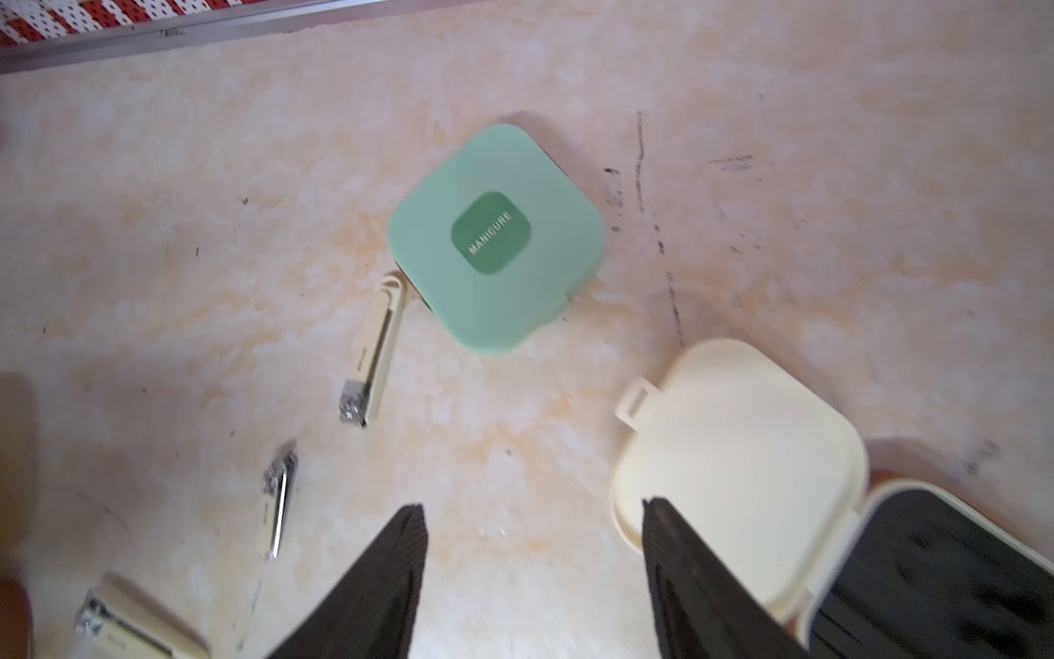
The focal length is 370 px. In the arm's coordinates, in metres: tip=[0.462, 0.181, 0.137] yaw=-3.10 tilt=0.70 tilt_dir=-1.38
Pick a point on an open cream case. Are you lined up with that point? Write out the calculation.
Open cream case: at (736, 456)
Where the gripper would land if it went straight down: (555, 471)
Offset right in the picture ~ 0.101 m
Offset up in the picture ~ 0.010 m
Picture right, in the arm's axes = (cos(yaw), sin(yaw)) = (cos(-3.10), sin(-3.10)) = (-0.999, -0.042)
Picture up, in the arm's axes = (-sin(yaw), cos(yaw)) = (0.042, -0.999)
Move = offset right * picture right + offset up * picture up = 0.101 * (-0.999, -0.042) + 0.010 * (0.042, -0.999) = (-0.100, -0.014) m
Target = tip + move = (0.462, 0.181) + (-0.100, -0.014) = (0.362, 0.167) m
Length of the move = sqrt((-0.100)**2 + (-0.014)**2) = 0.101 m
Lined up (within 0.02 m)? 0.101 >= 0.02, so no
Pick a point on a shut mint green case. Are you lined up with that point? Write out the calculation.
Shut mint green case: at (495, 237)
Where the gripper would land if it went straight down: (555, 471)
Offset right in the picture ~ -0.033 m
Offset up in the picture ~ 0.125 m
Picture right, in the arm's axes = (cos(yaw), sin(yaw)) = (cos(-3.10), sin(-3.10)) = (-0.999, -0.042)
Picture up, in the arm's axes = (-sin(yaw), cos(yaw)) = (0.042, -0.999)
Move = offset right * picture right + offset up * picture up = -0.033 * (-0.999, -0.042) + 0.125 * (0.042, -0.999) = (0.038, -0.123) m
Target = tip + move = (0.462, 0.181) + (0.038, -0.123) = (0.500, 0.058) m
Length of the move = sqrt(0.038**2 + (-0.123)**2) = 0.129 m
Lined up (within 0.02 m)? 0.129 >= 0.02, so no
